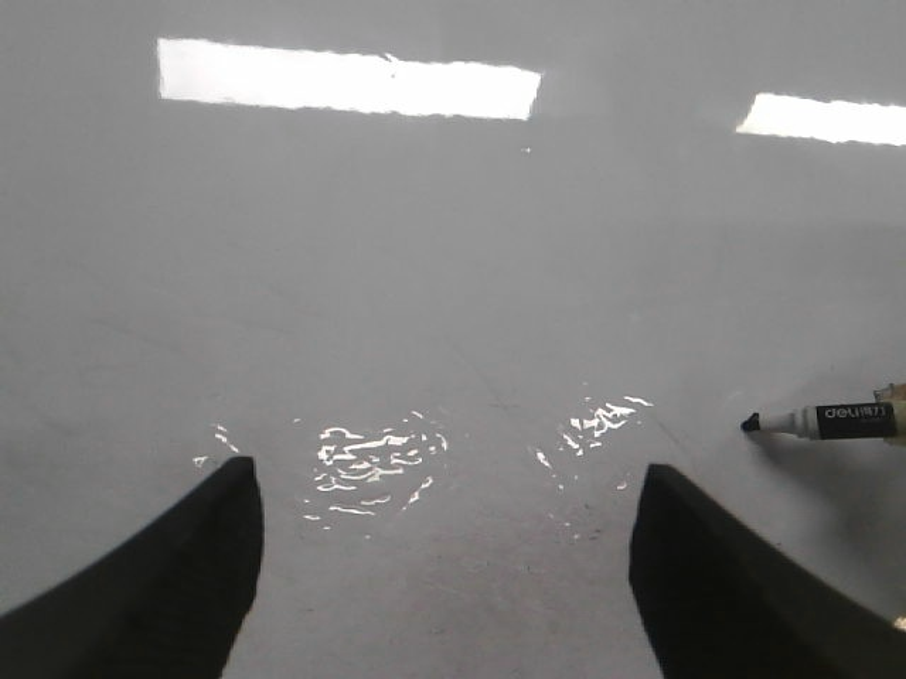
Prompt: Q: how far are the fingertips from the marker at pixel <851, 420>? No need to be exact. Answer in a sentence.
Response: From the end effector fingertips to the marker at pixel <851, 420> it is 21 centimeters.

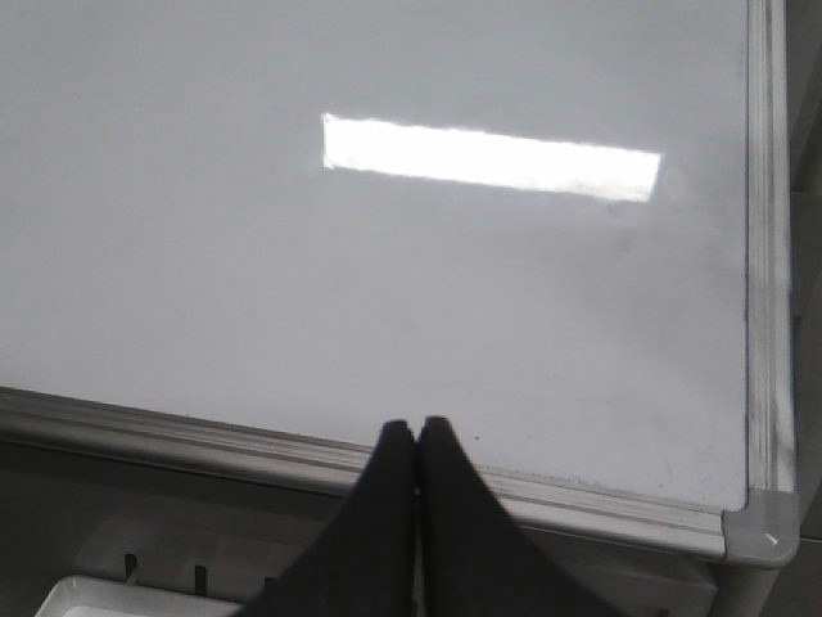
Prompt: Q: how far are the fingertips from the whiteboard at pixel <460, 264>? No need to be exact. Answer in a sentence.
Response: From the end effector fingertips to the whiteboard at pixel <460, 264> it is 19 centimeters.

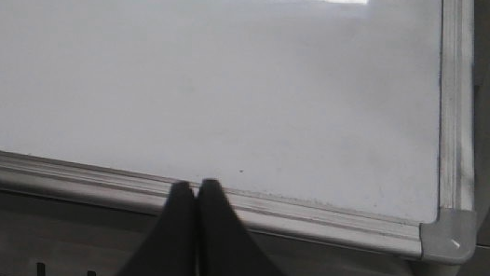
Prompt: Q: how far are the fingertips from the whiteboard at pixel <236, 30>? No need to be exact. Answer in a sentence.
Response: From the end effector fingertips to the whiteboard at pixel <236, 30> it is 20 centimeters.

